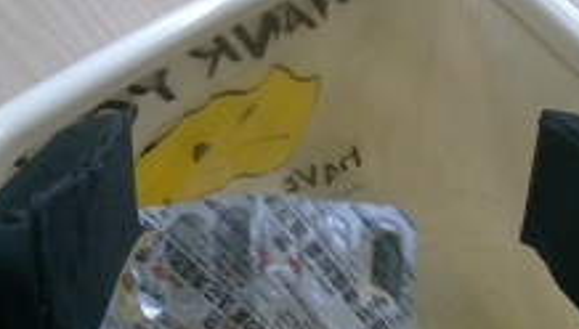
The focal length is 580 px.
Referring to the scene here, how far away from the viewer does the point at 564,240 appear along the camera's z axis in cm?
8.9

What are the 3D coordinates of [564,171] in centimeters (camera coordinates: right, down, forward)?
(4.2, 0.1, 8.8)

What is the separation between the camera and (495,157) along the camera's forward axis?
0.198 metres

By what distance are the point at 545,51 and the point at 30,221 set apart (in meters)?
0.140

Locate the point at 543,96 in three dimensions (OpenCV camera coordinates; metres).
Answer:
(0.073, -0.020, 0.166)

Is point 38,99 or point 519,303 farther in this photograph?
point 519,303

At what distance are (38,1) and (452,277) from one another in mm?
261

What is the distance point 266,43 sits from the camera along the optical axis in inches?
6.57

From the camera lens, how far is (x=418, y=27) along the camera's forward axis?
189 millimetres

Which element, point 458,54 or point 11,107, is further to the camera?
point 458,54

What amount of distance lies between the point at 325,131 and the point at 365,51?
4.6cm

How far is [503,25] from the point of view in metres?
0.162

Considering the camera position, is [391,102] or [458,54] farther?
[391,102]

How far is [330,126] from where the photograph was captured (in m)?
0.241

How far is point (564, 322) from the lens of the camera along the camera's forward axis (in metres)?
0.214

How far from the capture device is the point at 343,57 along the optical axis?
0.666 ft

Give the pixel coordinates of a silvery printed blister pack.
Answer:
(274, 290)

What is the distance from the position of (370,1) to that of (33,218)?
0.144 meters
